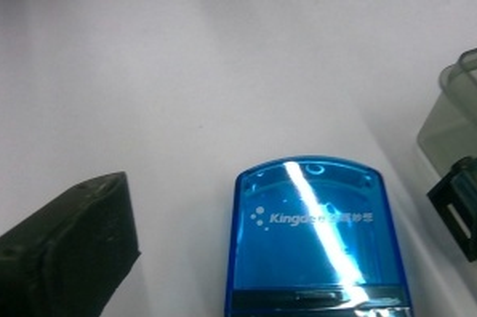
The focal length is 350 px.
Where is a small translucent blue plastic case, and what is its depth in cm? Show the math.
Location: (316, 250)
Endpoints: (229, 255), (400, 255)
Apparent size = 400 - 229 = 171 px
True size ≈ 4.8 cm
Depth = focal length · true size / apparent size = 350 · 4.8 / 171 = 9.8 cm
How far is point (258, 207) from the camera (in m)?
0.104
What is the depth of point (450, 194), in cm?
10.9
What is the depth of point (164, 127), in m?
0.142
